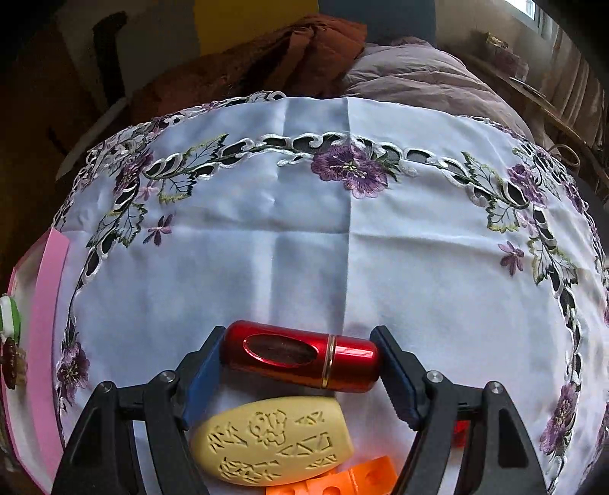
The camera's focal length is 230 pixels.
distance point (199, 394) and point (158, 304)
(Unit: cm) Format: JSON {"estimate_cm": 7.6}
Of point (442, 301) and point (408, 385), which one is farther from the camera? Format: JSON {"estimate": "point (442, 301)"}
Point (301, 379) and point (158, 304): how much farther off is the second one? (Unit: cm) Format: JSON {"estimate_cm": 3.1}
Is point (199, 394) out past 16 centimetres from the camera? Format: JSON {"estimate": false}
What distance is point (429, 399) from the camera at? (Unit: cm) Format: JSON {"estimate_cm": 6.4}
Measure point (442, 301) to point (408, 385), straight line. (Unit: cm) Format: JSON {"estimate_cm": 6.6}
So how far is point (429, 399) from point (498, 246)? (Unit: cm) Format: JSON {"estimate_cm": 13.3}
